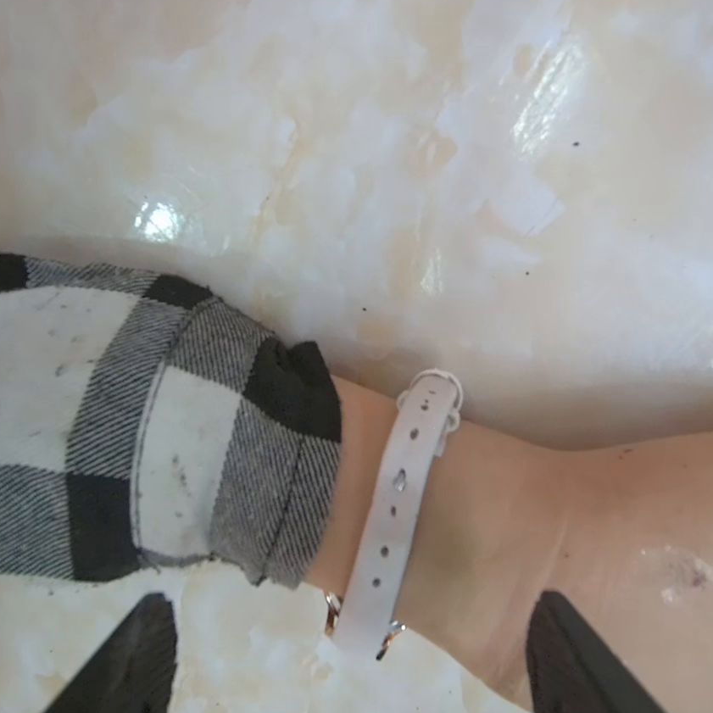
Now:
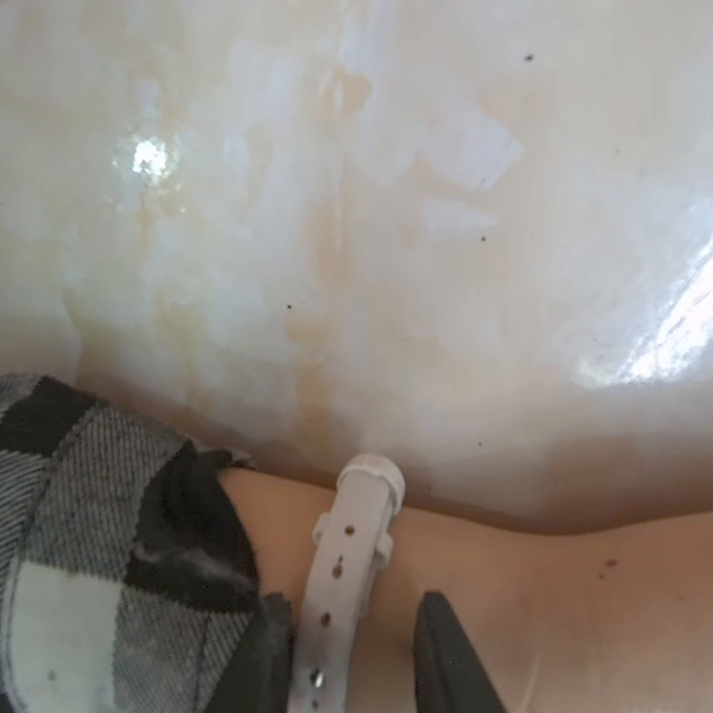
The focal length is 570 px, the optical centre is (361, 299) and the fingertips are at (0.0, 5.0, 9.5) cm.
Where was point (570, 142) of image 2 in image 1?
[600, 210]
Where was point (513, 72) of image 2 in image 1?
[563, 153]
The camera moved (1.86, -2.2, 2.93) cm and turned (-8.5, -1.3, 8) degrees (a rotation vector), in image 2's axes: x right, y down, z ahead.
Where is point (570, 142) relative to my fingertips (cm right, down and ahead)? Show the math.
In image 1: (600, 210)
Lens distortion: small
Without the rotation = (600, 210) rotated by (8.5, 1.3, -8) degrees = (604, 84)
Disparity in y = 84 - 142 = -58 px
Pixels from centre = 84 - 299 = -215 px
Depth = (focal length × move down - pixels from centre × move ahead) / disparity = (570 × (-2.2) - (-215) × 2.93) / (-58) = (-1254 - (-629.95)) / (-58) = -624.05 / (-58) = 10.8 cm
Right of the camera ≈ 3.9 cm
Down from the camera ≈ -2.7 cm
From the fingertips = (right, down, depth) - fingertips = (3.9, -2.7, 10.8) - (0.0, 5.0, 9.5) = (3.9, -7.7, 1.3) cm
Between the fingers? no
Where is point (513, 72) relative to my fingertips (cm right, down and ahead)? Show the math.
In image 1: (563, 153)
Lens distortion: small
Without the rotation = (563, 153) rotated by (8.5, 1.3, -8) degrees = (559, 27)
Disparity in x = 559 - 513 = 46 px
Pixels from centre = 559 - 361 = 198 px
Depth = (focal length × move right - pixels from centre × move ahead) / disparity = (570 × 1.86 - 198 × 2.93) / 46 = (1060.2 - 580.14) / 46 = 480.06 / 46 = 10.4 cm
Right of the camera ≈ 2.8 cm
Down from the camera ≈ -3.9 cm
From the fingertips = (right, down, depth) - fingertips = (2.8, -3.9, 10.4) - (0.0, 5.0, 9.5) = (2.8, -8.9, 0.9) cm
Between the fingers? no
